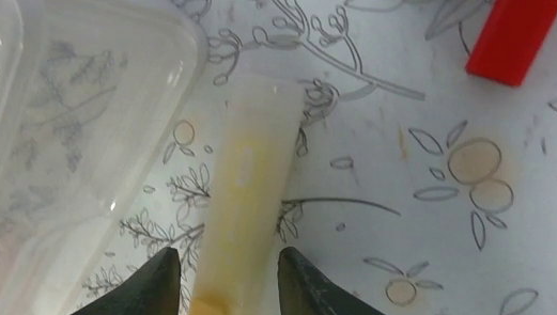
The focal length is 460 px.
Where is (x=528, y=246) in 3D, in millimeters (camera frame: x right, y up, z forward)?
(64, -23, 123)

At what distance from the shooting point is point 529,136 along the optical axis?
0.12 m

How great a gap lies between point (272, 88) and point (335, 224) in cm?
4.6

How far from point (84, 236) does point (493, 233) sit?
0.15 metres

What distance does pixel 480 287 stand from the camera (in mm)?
128

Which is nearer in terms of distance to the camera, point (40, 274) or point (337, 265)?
point (337, 265)

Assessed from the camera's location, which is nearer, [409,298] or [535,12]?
[535,12]

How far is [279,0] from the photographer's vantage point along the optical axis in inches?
5.78

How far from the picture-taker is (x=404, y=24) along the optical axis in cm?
13.2

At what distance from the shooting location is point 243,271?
0.475 feet

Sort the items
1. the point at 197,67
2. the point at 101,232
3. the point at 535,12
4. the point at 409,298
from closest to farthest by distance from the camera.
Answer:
1. the point at 535,12
2. the point at 409,298
3. the point at 197,67
4. the point at 101,232

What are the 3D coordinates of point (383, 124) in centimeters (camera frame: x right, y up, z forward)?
(2.9, 0.9, 13.6)

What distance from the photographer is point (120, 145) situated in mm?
174

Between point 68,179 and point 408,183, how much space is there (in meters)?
0.12

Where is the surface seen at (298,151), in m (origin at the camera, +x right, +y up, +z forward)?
(0.006, 0.002, 0.148)

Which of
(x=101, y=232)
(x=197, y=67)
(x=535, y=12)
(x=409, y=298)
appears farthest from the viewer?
(x=101, y=232)

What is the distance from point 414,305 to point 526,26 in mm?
78

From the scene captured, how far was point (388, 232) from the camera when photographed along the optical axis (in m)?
0.14

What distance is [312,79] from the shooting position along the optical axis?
144 millimetres

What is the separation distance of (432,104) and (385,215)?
0.03 m

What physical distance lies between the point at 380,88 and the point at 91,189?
11.9 cm

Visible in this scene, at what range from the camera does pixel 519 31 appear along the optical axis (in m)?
0.11

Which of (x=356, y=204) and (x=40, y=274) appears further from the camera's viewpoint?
(x=40, y=274)
